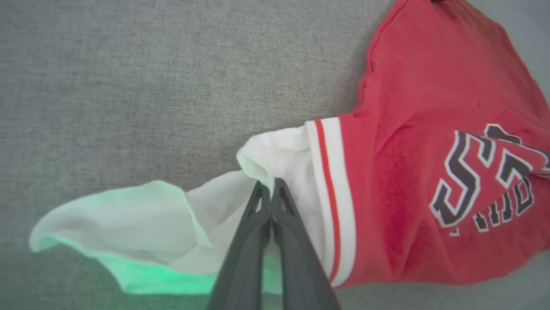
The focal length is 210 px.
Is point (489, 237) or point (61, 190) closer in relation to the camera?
point (61, 190)

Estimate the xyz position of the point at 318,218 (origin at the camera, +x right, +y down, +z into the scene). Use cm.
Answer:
(1.9, 2.5, 9.5)

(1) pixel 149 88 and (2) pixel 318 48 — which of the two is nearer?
(1) pixel 149 88

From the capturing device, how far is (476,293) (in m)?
0.16

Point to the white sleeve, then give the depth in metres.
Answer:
(283, 155), 0.101 metres

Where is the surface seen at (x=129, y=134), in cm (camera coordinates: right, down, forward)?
(-7.0, -1.4, 9.9)

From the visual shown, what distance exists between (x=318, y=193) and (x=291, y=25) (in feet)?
0.37

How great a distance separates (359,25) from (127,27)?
15.3 centimetres

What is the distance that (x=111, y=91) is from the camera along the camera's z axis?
100 mm

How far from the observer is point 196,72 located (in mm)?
113

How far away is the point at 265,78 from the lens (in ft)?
0.41

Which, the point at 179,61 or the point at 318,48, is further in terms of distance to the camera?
the point at 318,48

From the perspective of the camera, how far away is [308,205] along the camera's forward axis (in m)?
0.10

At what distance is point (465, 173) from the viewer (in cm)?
11.8

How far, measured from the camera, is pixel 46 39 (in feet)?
0.31

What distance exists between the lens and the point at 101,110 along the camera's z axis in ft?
0.32

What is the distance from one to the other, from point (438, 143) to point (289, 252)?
11.4 cm

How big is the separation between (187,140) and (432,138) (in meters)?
0.14
